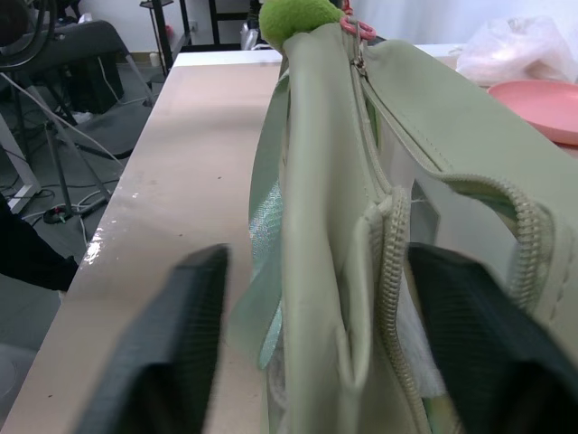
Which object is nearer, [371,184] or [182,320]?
[182,320]

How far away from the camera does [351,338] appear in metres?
0.076

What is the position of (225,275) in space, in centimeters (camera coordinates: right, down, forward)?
(-1.6, 1.6, 9.3)

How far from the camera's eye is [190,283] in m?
0.076

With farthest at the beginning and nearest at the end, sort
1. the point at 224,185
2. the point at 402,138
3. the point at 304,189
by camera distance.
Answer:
the point at 224,185, the point at 402,138, the point at 304,189

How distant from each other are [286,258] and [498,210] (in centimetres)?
5.1

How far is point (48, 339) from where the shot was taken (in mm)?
232

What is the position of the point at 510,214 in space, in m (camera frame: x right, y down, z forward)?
(0.051, 0.000, 0.080)

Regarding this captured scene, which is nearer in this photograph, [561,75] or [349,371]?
[349,371]

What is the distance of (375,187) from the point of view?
100mm

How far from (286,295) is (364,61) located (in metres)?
0.136

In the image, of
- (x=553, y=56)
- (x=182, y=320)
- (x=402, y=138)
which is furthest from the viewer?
(x=553, y=56)

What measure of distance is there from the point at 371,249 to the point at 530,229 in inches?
1.30

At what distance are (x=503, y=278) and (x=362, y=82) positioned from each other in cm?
10.8

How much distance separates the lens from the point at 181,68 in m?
0.703

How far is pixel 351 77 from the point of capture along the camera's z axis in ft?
0.507

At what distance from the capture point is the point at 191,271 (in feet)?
0.266

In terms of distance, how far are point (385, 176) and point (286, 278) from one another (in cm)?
4.8

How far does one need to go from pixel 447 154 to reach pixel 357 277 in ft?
0.191

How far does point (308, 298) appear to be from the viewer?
2.91 inches

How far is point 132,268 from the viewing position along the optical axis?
0.282 meters

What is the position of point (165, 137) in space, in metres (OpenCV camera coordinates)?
(-0.155, -0.100, 0.461)

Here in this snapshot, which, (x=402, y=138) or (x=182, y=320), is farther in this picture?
(x=402, y=138)
